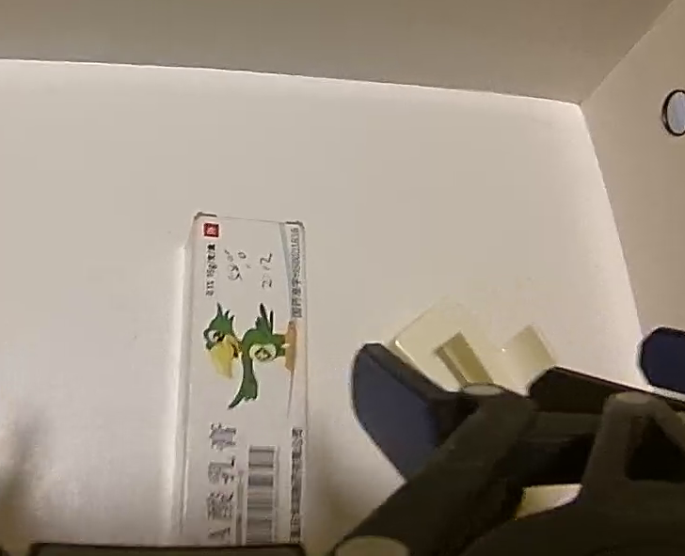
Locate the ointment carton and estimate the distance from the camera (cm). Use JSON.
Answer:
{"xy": [249, 369], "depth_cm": 22.1}

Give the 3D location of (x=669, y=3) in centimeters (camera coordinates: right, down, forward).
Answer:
(15.7, -11.5, 28.0)

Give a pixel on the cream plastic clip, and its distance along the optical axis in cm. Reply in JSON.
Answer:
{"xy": [473, 350], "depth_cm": 25.2}

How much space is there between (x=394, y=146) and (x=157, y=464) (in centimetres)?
16.7

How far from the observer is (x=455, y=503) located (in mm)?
77

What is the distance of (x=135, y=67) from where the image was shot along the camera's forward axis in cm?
27.5

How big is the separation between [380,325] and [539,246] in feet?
0.30

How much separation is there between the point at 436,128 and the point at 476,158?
2.3 centimetres

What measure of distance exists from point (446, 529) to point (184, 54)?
0.24 metres

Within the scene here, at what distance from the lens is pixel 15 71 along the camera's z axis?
0.840 ft

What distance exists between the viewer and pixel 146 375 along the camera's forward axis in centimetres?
23.6

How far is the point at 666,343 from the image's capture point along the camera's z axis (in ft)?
0.68

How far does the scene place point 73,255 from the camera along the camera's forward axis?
24.2 centimetres

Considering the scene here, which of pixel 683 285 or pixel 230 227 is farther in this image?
pixel 683 285

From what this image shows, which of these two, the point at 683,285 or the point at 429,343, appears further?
the point at 683,285

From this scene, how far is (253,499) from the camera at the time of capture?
0.682 feet

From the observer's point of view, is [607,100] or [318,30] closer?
[318,30]

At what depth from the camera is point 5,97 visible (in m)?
0.25

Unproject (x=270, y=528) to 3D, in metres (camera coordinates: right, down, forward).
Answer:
(-0.019, 0.077, 0.206)
